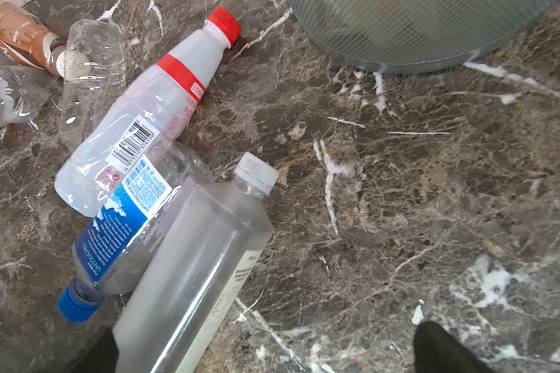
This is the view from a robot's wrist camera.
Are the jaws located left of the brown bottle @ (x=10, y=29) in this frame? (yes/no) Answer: No.
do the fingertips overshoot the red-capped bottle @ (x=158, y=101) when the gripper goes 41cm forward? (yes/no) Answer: Yes.
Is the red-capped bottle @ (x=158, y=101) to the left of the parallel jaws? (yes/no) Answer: Yes.
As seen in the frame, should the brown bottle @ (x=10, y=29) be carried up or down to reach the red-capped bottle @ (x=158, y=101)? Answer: Down.
